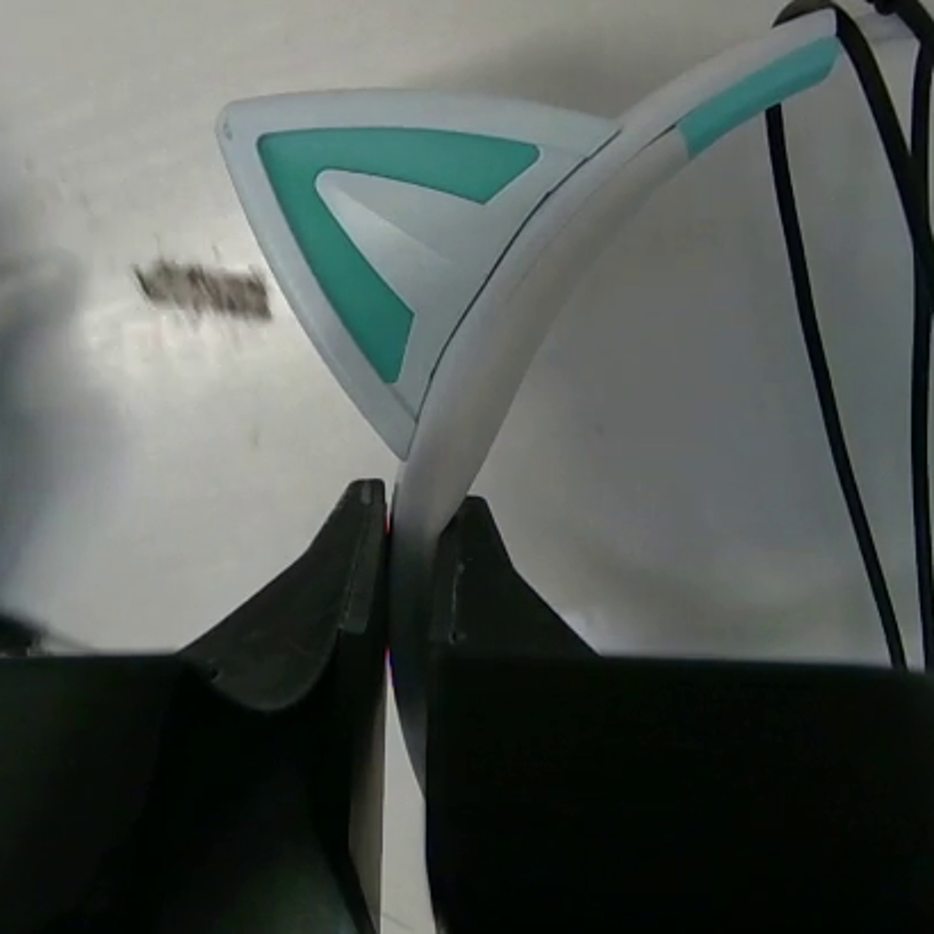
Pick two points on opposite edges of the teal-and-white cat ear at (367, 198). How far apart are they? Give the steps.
True span ≈ 4.0 cm
Edges: (229, 109), (487, 276)
Apparent span = sqrt((487 - 229)^2 + (276 - 109)^2) = 307 px
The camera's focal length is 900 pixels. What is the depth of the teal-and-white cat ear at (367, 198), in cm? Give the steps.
Depth = focal length * true span / apparent span = 900 * 4.0 / 307 = 11.7 cm
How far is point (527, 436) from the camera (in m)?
0.211
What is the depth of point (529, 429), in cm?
21.1
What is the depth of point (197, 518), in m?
0.222
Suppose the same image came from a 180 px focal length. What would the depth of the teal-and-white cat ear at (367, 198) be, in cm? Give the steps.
Depth = focal length * true span / apparent span = 180 * 4.0 / 307 = 2.3 cm
